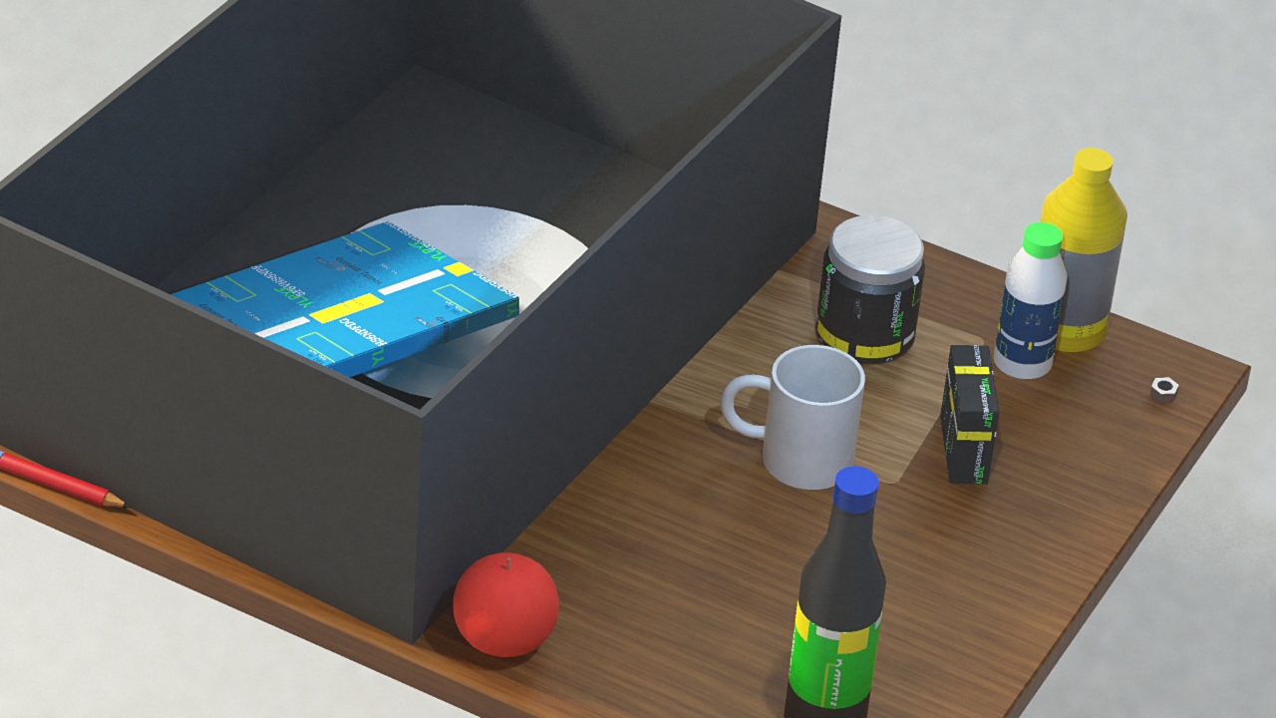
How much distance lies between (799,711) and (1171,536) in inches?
62.79

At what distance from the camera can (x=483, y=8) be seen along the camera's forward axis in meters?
3.555

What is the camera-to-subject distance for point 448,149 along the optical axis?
3546mm

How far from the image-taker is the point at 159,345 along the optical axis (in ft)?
10.048

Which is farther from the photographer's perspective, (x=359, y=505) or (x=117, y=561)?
(x=117, y=561)

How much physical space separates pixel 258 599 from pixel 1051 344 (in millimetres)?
677

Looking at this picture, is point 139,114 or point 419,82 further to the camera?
point 419,82

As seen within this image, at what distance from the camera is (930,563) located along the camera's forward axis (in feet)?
10.491

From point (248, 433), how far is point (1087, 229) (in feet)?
2.310

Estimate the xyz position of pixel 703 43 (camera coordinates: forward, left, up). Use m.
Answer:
(3.443, -0.053, 0.257)

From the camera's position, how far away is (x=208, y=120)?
335.2cm

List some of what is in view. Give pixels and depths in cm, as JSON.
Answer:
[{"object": "mug", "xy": [805, 415], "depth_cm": 320.5}]

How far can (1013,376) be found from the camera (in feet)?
11.065

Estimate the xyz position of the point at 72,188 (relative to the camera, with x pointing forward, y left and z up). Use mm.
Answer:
(3206, 429, 129)

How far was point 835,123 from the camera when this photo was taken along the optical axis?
5083mm

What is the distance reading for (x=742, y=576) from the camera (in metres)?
3.173

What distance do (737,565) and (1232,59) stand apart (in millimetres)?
2225

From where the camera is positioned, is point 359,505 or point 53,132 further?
point 53,132
